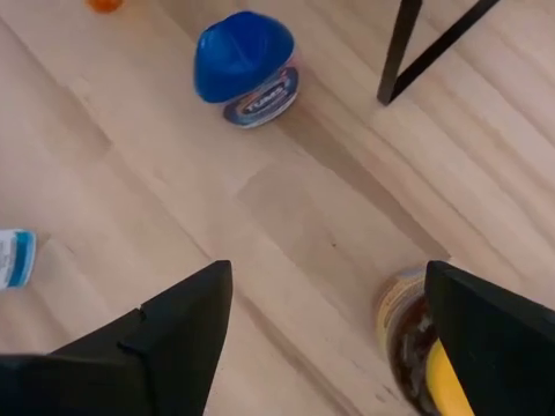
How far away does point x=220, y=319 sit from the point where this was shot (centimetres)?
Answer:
I'd estimate 9 cm.
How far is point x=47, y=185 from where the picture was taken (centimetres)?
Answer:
Approximately 34 cm.
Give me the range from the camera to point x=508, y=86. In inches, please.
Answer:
Around 11 in.
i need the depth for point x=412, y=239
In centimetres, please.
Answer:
Depth: 28 cm.
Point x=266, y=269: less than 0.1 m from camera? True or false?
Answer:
False
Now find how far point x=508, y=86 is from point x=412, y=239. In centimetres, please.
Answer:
It comes to 14 cm.
